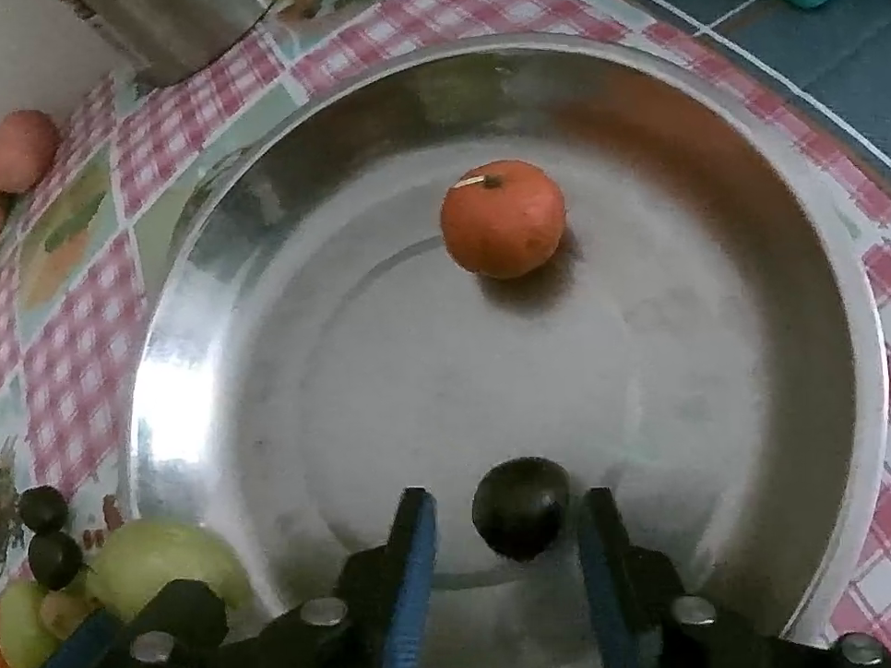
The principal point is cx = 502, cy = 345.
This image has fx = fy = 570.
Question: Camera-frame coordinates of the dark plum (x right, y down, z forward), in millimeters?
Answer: (4, 35, 131)

